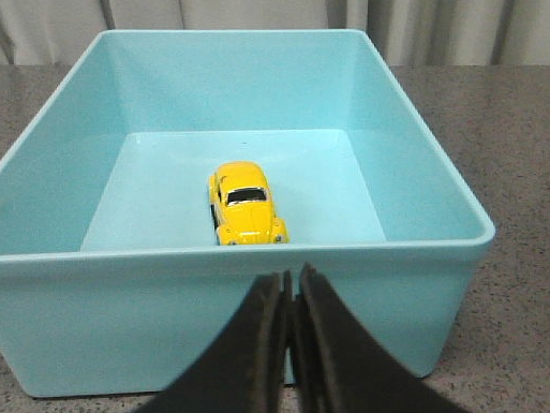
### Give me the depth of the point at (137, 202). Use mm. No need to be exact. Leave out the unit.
427

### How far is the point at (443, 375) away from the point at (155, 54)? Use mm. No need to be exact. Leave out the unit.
357

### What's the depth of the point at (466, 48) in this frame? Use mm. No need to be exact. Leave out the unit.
687

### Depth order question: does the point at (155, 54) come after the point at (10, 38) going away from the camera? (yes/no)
no

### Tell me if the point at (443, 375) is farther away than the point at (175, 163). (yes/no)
no

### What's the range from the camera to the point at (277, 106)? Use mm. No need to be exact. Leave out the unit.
512

